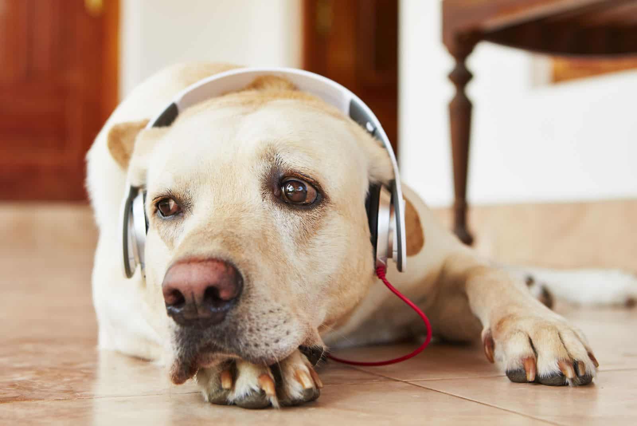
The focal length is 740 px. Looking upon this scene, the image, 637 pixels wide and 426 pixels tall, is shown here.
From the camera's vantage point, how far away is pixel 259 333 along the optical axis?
110 centimetres

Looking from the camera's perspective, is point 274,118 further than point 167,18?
No

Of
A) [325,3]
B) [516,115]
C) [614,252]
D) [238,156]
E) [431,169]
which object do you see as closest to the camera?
[238,156]

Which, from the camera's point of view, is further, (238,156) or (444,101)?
(444,101)

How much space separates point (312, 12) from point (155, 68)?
5.92 feet

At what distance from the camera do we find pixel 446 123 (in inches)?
203

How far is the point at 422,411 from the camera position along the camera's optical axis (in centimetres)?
107

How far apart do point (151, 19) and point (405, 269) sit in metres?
6.88

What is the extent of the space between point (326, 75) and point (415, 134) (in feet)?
6.10

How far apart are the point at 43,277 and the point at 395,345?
10.2 feet

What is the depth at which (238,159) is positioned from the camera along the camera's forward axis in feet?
4.38

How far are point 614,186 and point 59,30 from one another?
6306 mm

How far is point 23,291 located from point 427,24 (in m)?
3.41

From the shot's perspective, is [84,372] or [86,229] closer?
[84,372]

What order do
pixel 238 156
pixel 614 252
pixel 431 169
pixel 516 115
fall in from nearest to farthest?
pixel 238 156 < pixel 614 252 < pixel 516 115 < pixel 431 169

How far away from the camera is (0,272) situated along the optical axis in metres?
4.61

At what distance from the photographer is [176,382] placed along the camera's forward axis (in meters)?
1.15

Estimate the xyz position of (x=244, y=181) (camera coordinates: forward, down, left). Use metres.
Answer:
(1.31, -0.06, 0.13)

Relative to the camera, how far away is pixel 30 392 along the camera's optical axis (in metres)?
1.24

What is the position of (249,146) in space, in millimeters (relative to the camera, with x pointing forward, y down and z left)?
(1347, -122, 125)

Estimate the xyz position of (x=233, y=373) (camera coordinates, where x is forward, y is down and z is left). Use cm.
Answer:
(114, 25, 13)

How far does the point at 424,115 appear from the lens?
548 cm

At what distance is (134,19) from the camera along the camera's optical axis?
7.82m
